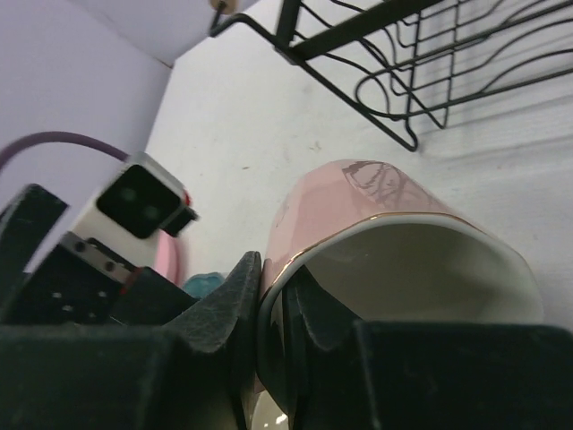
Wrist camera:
- If you measured straight from the spot at (382, 288) to the spot at (459, 159) with a ruler, what would you get?
1. 4.6cm
2. 9.2cm
3. 2.3cm
4. 18.3cm
- 4
- Guess how far the spot at (508, 160) is from the lens.
1. 27.9cm
2. 13.0cm
3. 127.8cm
4. 59.7cm
- 1
- Looking at this photo, is the spot at (231, 125) or the spot at (459, 159) farther from where the picture was taken?
1. the spot at (231, 125)
2. the spot at (459, 159)
- 1
- Which of the spot at (382, 288) or the spot at (292, 283) is the shorter distance from the camera?
1. the spot at (382, 288)
2. the spot at (292, 283)
- 2
